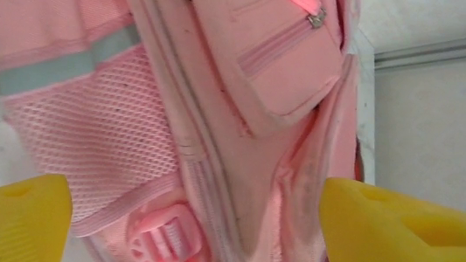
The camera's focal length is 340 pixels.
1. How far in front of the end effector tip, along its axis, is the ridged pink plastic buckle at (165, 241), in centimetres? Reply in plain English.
To be level with the ridged pink plastic buckle at (165, 241), the gripper must still advance 5.2 centimetres.
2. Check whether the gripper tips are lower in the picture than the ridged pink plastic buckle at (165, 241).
No.
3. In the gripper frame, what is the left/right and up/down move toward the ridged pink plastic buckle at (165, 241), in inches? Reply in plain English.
The in-plane displacement from the gripper axis to the ridged pink plastic buckle at (165, 241) amounts to 0.6 inches to the left and 3.6 inches down.
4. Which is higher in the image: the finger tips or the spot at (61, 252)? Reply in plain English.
The finger tips are higher in the image.
